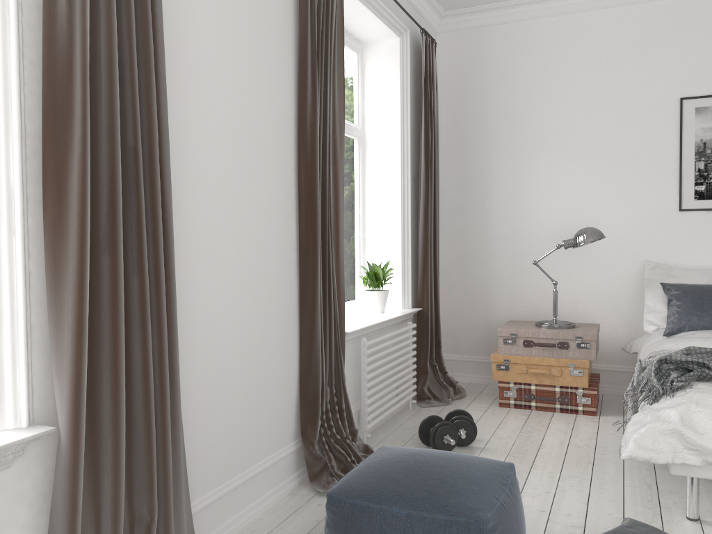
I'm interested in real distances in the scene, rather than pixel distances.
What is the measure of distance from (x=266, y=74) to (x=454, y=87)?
275 centimetres

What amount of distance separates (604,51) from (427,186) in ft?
5.53

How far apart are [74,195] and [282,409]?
1.55 meters

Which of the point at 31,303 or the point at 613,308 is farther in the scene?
the point at 613,308

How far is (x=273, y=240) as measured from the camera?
275 cm

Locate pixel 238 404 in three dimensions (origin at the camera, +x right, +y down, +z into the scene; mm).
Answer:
(-478, 557, 2500)

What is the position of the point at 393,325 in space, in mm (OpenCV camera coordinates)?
(249, 394, 4134)

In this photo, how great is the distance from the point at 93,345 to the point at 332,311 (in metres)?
1.55

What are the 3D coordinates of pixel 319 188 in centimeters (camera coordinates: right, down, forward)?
(-18, -38, 303)

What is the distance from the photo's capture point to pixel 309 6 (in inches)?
114

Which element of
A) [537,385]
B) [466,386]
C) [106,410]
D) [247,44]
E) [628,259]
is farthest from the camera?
[466,386]

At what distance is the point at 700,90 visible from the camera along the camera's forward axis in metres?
4.37

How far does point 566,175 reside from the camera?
15.6 feet

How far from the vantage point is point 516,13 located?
484 cm

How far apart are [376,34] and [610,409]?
305 cm

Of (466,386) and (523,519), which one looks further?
(466,386)

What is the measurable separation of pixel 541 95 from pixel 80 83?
3964 mm

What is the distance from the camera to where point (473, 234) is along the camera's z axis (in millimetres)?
5055

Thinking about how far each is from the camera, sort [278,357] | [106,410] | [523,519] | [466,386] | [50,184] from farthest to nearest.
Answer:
[466,386] → [278,357] → [523,519] → [106,410] → [50,184]

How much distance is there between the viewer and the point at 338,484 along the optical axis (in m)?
2.00

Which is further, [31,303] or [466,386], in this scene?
[466,386]

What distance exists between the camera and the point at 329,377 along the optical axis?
3.10m

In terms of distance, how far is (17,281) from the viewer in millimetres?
1585
